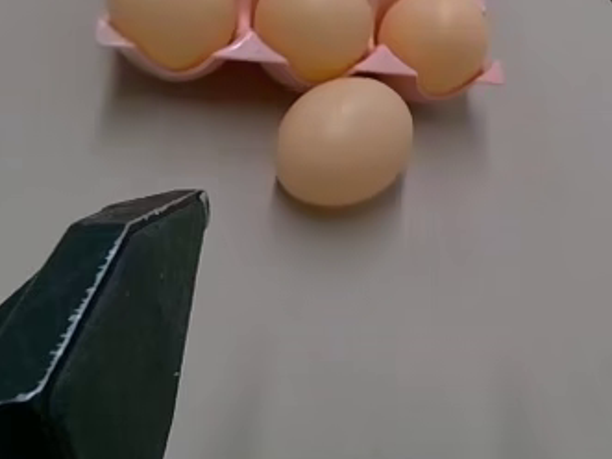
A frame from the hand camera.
What depth does the camera see the spot at pixel x=256, y=180 at?
a) 24.1 centimetres
b) 170.9 centimetres
c) 88.9 centimetres
d) 46.3 centimetres
Answer: a
Quick sanity check: the spot at pixel x=350, y=230 more than 50 centimetres out from the camera?
a) No
b) Yes
Answer: a
Depth estimate for the spot at pixel x=117, y=143, please.
a) 23.8 centimetres
b) 44.0 centimetres
Answer: a
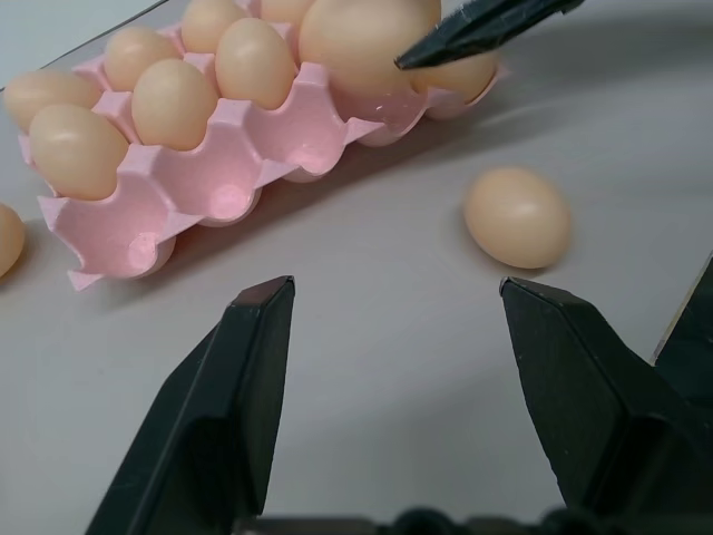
What depth does the camera see the spot at pixel x=293, y=180 at?
a) 9.6 centimetres
b) 19.8 centimetres
Answer: b
Quick sanity check: the spot at pixel x=279, y=392 more than 20 centimetres out from the camera?
a) No
b) Yes
Answer: a
Depth estimate for the spot at pixel x=439, y=105, please.
a) 10.7 centimetres
b) 5.4 centimetres
c) 21.2 centimetres
Answer: c
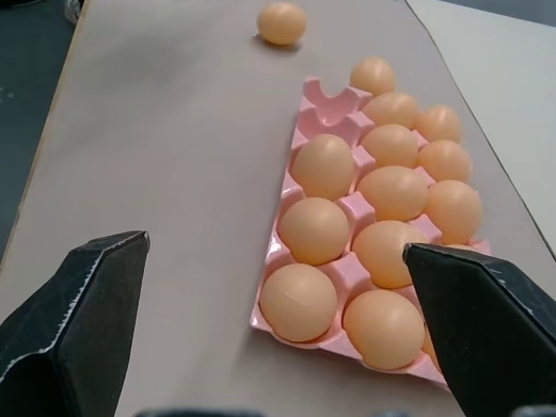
What depth does the camera see the spot at pixel x=460, y=284 at?
a) 4.4 centimetres
b) 1.3 centimetres
c) 8.1 centimetres
d) 2.4 centimetres
Answer: c
Quick sanity check: the spot at pixel x=95, y=68 more than 10 centimetres out from the camera?
a) Yes
b) No
Answer: a
Depth estimate for the spot at pixel x=195, y=215, please.
a) 26.8 centimetres
b) 54.3 centimetres
c) 38.2 centimetres
Answer: a
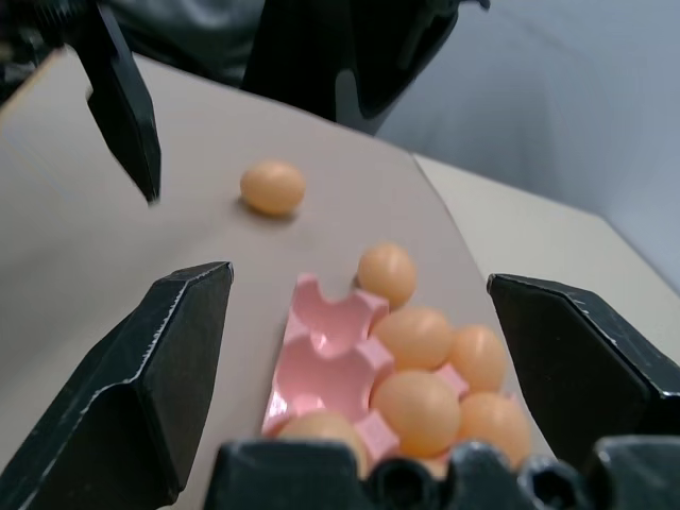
What depth does the camera see the spot at pixel x=565, y=457 at?
a) 7.4 centimetres
b) 4.8 centimetres
c) 2.0 centimetres
d) 3.1 centimetres
Answer: a
Quick sanity check: the spot at pixel x=112, y=105 more than 30 centimetres out from the camera?
a) No
b) Yes
Answer: a
Depth estimate for the spot at pixel x=580, y=366, please.
a) 7.0 centimetres
b) 11.1 centimetres
c) 4.4 centimetres
Answer: a
